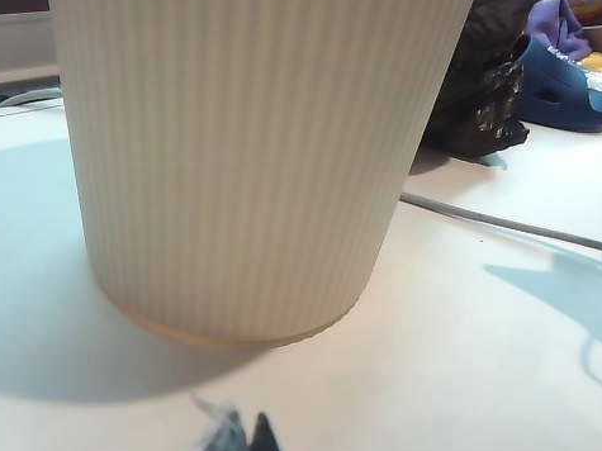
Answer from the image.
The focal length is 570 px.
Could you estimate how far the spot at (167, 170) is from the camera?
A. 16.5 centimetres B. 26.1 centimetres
B

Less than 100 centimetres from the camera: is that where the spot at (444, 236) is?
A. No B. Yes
B

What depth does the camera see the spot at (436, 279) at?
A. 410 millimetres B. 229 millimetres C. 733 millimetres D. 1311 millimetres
A

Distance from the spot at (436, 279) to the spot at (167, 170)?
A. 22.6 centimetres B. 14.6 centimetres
A

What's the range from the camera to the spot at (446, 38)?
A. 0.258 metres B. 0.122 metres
A

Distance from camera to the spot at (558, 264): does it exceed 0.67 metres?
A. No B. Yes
A

